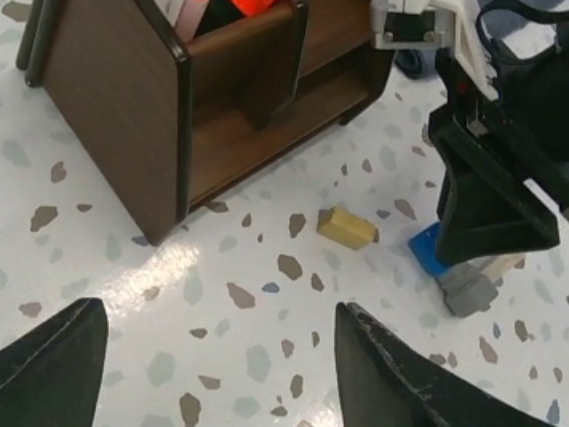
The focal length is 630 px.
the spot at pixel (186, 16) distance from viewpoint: 10.5 inches
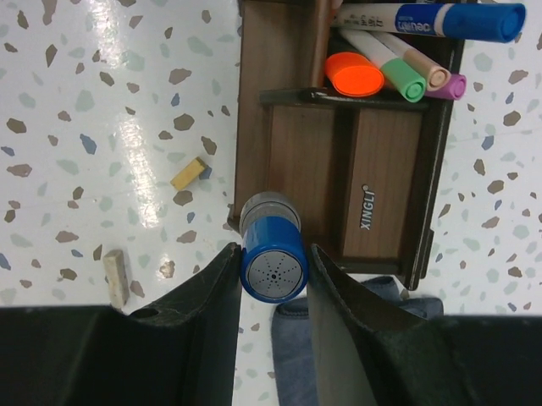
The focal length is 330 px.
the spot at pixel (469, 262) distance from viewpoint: 14.8 inches
